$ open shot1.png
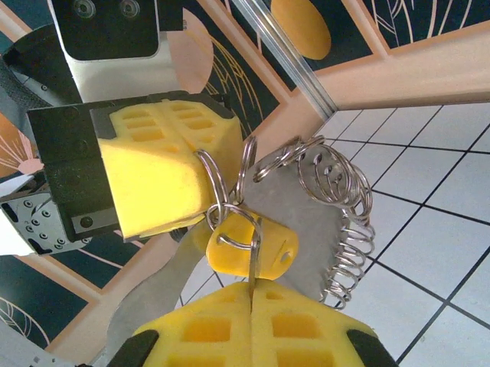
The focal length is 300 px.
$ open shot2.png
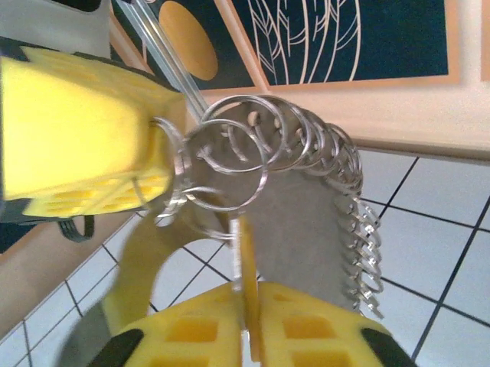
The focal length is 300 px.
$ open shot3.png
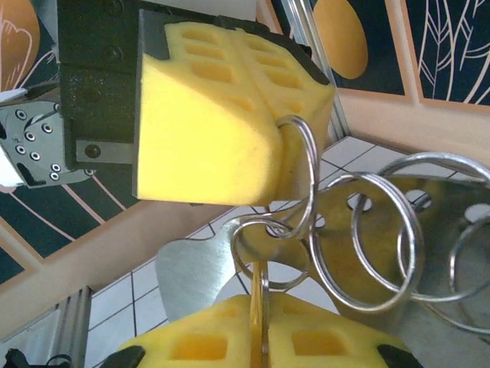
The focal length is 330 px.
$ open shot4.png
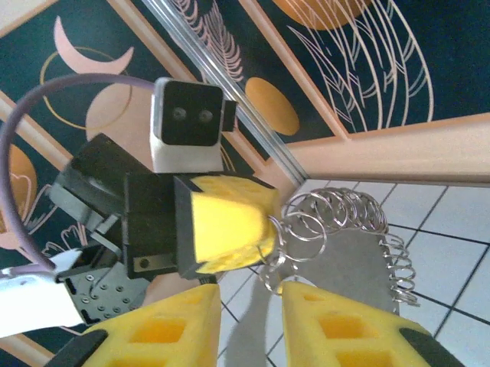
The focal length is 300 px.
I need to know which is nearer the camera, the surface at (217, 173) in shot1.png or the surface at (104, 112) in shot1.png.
Going with the surface at (217, 173) in shot1.png.
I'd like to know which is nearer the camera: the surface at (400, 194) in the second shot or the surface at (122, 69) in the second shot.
The surface at (122, 69) in the second shot is closest.
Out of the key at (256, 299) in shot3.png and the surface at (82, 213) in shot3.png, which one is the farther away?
Farther: the surface at (82, 213) in shot3.png
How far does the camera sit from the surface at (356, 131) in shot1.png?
The surface at (356, 131) in shot1.png sits about 65.8 cm away.
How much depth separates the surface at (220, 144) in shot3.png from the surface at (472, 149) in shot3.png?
Estimated 46.0 cm.
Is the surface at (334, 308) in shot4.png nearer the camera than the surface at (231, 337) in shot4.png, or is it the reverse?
The surface at (334, 308) in shot4.png is closer to the camera.
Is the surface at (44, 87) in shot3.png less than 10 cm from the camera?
No.
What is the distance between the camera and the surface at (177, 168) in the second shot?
Estimated at 8.4 cm.
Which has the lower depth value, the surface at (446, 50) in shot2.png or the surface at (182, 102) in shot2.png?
The closer one is the surface at (182, 102) in shot2.png.
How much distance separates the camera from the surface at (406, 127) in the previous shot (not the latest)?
That's 64.1 cm.
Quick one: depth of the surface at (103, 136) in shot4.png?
It's 25.9 cm away.
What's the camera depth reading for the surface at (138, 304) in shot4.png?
27.4 cm from the camera.
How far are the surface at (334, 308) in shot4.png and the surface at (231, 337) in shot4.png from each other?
Close to 57.4 cm.
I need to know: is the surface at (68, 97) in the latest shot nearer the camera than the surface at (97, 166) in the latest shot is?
No.
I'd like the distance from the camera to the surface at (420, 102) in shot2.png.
That's 41.0 cm.
